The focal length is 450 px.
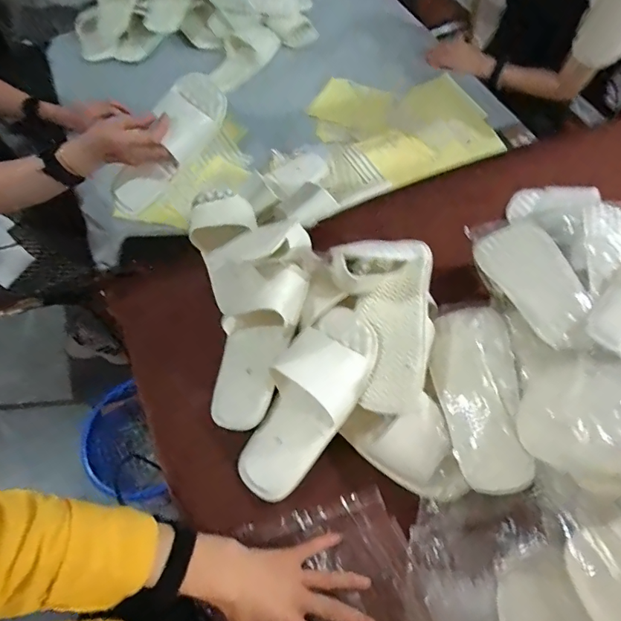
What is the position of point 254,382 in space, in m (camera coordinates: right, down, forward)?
(-0.071, 0.093, 0.571)

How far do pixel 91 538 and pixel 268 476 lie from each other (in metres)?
0.231

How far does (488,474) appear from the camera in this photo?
0.493 m

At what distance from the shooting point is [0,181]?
639 mm

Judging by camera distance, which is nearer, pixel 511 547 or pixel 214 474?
pixel 511 547

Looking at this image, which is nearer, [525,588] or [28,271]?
[525,588]

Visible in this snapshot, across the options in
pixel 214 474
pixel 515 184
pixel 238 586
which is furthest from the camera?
pixel 515 184

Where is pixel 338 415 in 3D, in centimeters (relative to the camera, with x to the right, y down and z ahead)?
(3.4, 12.9, 54.9)

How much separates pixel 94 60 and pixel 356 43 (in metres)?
0.720

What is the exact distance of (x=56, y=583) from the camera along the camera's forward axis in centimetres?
33.9

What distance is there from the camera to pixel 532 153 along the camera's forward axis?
0.887 meters

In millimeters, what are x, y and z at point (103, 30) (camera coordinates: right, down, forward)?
(-565, -763, 1226)

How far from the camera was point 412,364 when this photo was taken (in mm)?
545

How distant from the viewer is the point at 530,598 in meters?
0.453

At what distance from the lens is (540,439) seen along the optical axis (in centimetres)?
47.4

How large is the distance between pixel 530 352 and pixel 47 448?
1527 millimetres

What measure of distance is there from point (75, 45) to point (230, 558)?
1.367 metres

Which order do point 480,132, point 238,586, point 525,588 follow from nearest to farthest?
point 238,586, point 525,588, point 480,132

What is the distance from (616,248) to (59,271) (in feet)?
3.419

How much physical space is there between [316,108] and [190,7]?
0.455m

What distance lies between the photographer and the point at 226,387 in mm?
587

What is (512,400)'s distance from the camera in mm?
513
